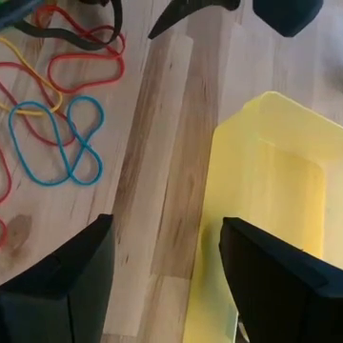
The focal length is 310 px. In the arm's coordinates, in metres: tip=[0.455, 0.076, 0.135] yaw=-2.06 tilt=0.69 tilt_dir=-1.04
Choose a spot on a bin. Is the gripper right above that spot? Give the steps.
Bin: pixel (289, 209)
Spot straight below the gripper: (83, 231)
Gap right in the picture ≈ 0.224 m
Gap up in the picture ≈ 0.024 m
Picture right, in the arm's axes = (cos(yaw), sin(yaw)) = (cos(-2.06), sin(-2.06)) = (-0.470, -0.883)
Picture up, in the arm's axes = (-sin(yaw), cos(yaw)) = (0.883, -0.470)
Move = gap right × picture right + gap up × picture up = 0.224 × (-0.470, -0.883) + 0.024 × (0.883, -0.470) = (-0.084, -0.209) m
Goal = tip + move = (0.455, 0.076) + (-0.084, -0.209) = (0.371, -0.133) m
Distance to move = √((-0.084)² + (-0.209)²) = 0.225 m
Lined up (within 0.02 m)? 0.225 ≥ 0.02, so no
